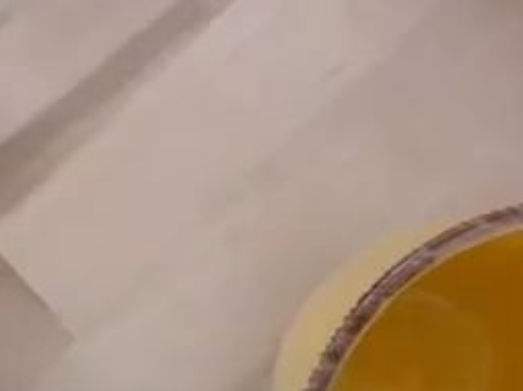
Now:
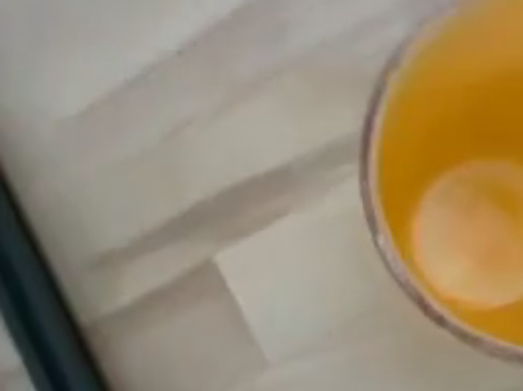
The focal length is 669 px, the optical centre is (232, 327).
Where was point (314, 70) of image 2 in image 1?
[44, 1]
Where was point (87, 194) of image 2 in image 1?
out of view
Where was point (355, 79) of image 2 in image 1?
[91, 1]
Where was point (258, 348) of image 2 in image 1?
[61, 325]
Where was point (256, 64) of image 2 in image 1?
out of view
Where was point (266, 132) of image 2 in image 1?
[10, 83]
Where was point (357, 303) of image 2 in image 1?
[153, 251]
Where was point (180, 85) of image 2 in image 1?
out of view
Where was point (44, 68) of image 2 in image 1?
out of view
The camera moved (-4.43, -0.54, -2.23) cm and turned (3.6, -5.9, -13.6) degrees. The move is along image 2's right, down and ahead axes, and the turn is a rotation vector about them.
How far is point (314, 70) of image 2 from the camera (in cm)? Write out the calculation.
Same point in image 1: (44, 1)
Lens distortion: small
Without the rotation = (44, 1) rotated by (-3.6, 5.9, 13.6) degrees = (193, 31)
Shift in x = 193 - 314 = -121 px
Pixels from centre = 193 - 232 = -39 px
Depth = (focal length * move right - pixels from centre * move ahead) / shift = (669 * (-4.43) - (-39) * (-2.23)) / (-121) = (-2963.67 - 86.97) / (-121) = -3050.64 / (-121) = 25.2 cm
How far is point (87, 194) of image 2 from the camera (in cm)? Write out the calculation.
Same point in image 1: out of view, so can't triangulate
Depth by eye ~ 26.7 cm
